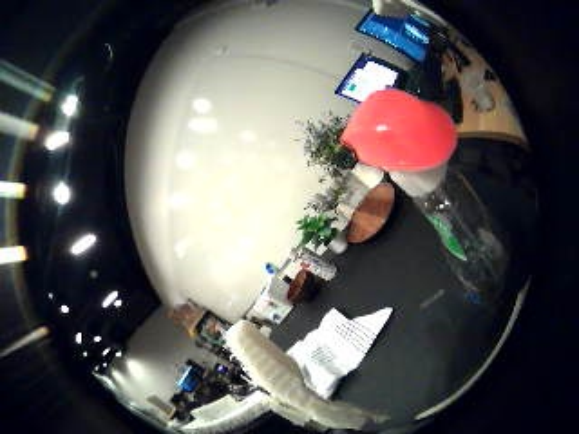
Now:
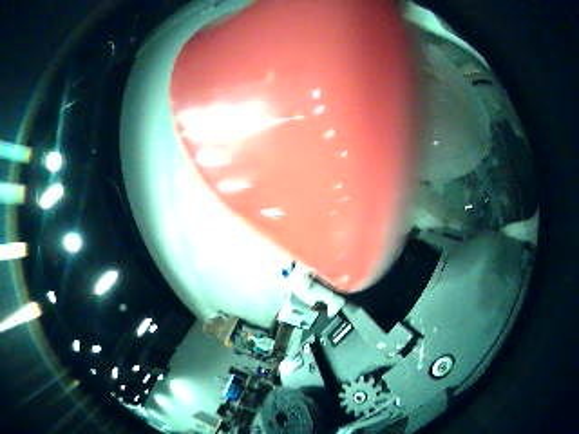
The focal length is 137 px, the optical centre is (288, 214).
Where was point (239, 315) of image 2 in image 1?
[208, 307]
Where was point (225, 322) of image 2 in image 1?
[192, 311]
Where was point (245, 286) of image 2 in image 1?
[222, 277]
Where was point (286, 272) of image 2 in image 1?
[270, 266]
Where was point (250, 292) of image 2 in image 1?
[226, 283]
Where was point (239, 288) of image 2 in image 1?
[216, 278]
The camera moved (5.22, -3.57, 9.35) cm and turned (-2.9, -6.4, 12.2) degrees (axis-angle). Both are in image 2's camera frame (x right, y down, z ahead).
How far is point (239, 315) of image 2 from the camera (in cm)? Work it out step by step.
Match in image 1: (208, 307)
Lens distortion: too large to triangulate
Estimated depth ~ 173.0 cm
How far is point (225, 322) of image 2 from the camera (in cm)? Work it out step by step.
Match in image 1: (192, 311)
Lens distortion: too large to triangulate
Estimated depth ~ 173.1 cm
